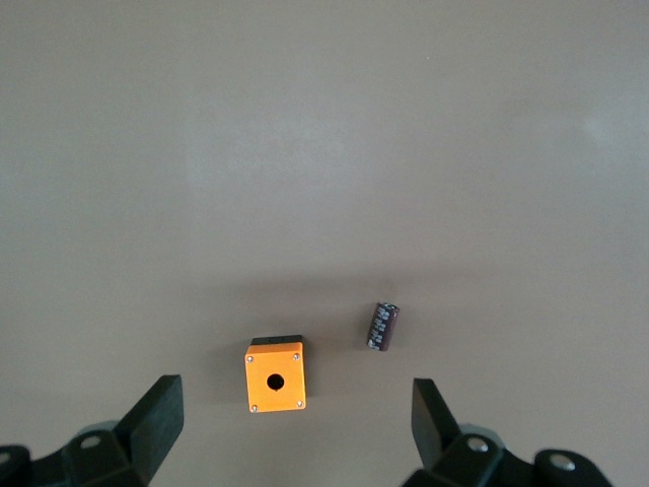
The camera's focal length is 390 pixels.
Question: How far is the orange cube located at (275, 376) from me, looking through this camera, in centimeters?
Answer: Approximately 50.5 cm

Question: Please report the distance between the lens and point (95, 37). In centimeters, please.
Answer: Approximately 50.4 cm

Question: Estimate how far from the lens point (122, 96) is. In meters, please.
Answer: Approximately 0.513 m

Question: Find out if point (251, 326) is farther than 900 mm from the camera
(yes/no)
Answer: No

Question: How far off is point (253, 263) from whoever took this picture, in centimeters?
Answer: Approximately 54.3 cm

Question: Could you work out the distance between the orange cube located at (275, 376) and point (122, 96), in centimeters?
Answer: Approximately 41.8 cm

